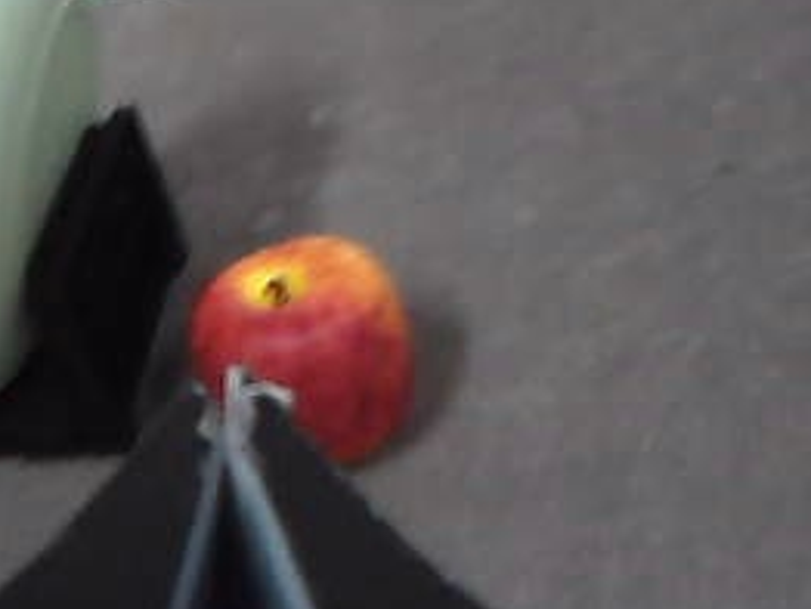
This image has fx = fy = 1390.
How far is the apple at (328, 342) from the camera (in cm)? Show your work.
Real size ≈ 7.0 cm
Endpoints: (215, 281), (408, 385)
Apparent size = √((408 - 215)² + (385 - 281)²) = 219 px
Depth = focal length · real size / apparent size = 1390 · 7.0 / 219 = 44.4 cm
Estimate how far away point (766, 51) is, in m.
0.596
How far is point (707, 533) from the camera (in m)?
0.401
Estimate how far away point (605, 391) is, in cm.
45.8
